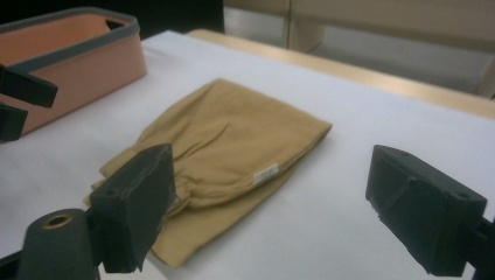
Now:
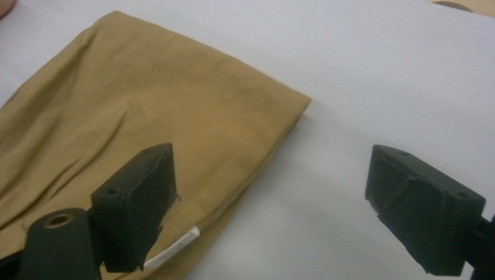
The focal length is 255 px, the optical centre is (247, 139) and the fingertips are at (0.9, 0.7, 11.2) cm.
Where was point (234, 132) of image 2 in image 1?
[289, 136]
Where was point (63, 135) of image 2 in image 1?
[192, 130]
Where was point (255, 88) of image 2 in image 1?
[301, 117]
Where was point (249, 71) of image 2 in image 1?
[298, 110]
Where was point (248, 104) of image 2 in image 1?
[298, 124]
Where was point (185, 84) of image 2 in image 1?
[260, 114]
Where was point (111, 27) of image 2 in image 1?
[220, 83]
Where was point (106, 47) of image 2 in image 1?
[218, 92]
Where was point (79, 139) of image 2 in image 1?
[201, 133]
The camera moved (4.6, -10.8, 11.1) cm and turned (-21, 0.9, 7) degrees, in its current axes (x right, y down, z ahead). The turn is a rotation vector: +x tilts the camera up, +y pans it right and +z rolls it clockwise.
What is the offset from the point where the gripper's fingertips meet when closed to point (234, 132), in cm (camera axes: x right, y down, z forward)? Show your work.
Same point in image 1: (289, 136)
Lens distortion: small
With the camera's turn undone = (289, 136) rotated by (21, -0.9, -7) degrees = (281, 33)
Shift in y = 33 - 132 = -99 px
Pixels from centre = 33 - 139 = -106 px
Depth = (focal length * move down - pixels from centre * move ahead) / shift = (255 * (-10.8) - (-106) * 11.1) / (-99) = (-2754 - (-1176.6)) / (-99) = -1577.4 / (-99) = 15.9 cm
Right of the camera = (x - centre x) * depth / focal length = (234 - 247) * 15.9 / 255 = -0.8 cm
Down from the camera = (y - centre y) * depth / focal length = (132 - 139) * 15.9 / 255 = -0.4 cm
Offset = (right, down, depth) - fingertips = (-0.8, -0.4, 15.9) - (0.9, 0.7, 11.2) = (-1.7, -1.1, 4.7) cm
Between the fingers? no
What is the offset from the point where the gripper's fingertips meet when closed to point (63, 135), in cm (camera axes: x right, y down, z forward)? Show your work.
Same point in image 1: (192, 130)
Lens distortion: small
With the camera's turn undone = (192, 130) rotated by (21, -0.9, -7) degrees = (176, 39)
Shift in x = 176 - 63 = 113 px
Pixels from centre = 176 - 247 = -71 px
Depth = (focal length * move right - pixels from centre * move ahead) / shift = (255 * 4.6 - (-71) * 11.1) / 113 = (1173 - (-788.1)) / 113 = 1961.1 / 113 = 17.4 cm
Right of the camera = (x - centre x) * depth / focal length = (63 - 247) * 17.4 / 255 = -12.6 cm
Down from the camera = (y - centre y) * depth / focal length = (135 - 139) * 17.4 / 255 = -0.3 cm
Offset = (right, down, depth) - fingertips = (-12.6, -0.3, 17.4) - (0.9, 0.7, 11.2) = (-13.5, -1.0, 6.2) cm
Between the fingers? no
